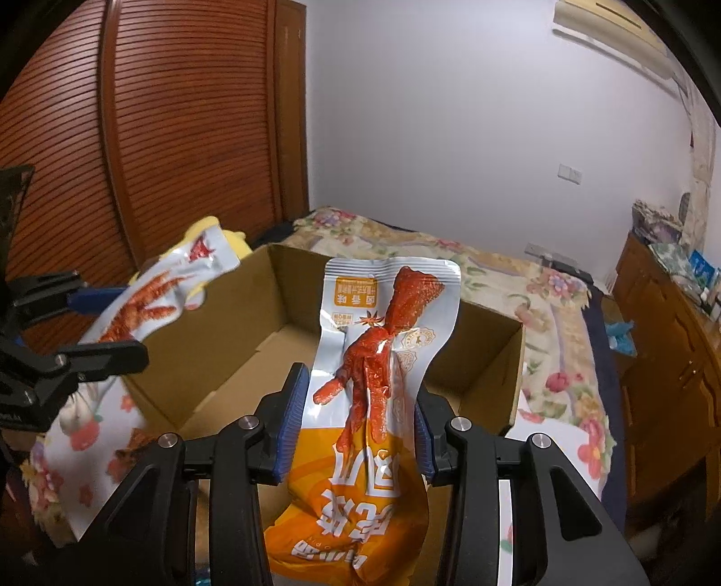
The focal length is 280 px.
Quick check: how far is the orange-and-white chicken-foot packet at (373,397) from the flowered bedspread at (554,315) in cm? ~101.9 cm
Quick check: how far is the surface at (512,389) from the surface at (221,318) in cm? ~30.3 cm
Quick check: how far is the surface at (516,455) from the surface at (175,336) in cm? ~30.1 cm
Quick check: how far is the surface at (444,292) from the surface at (333,118) in cm? ~211.8 cm
What is the distance between the camera and the surface at (444,292) in cm? ~11.4 cm
Which is closer to where the photo was taken from, the orange-and-white chicken-foot packet at (373,397) or the flowered bedspread at (554,315)? the orange-and-white chicken-foot packet
Identify the one closer to the camera: the surface at (512,389) or the surface at (333,118). the surface at (512,389)
11 cm — is the surface at (175,336) closer than that to the camera? Answer yes or no. no
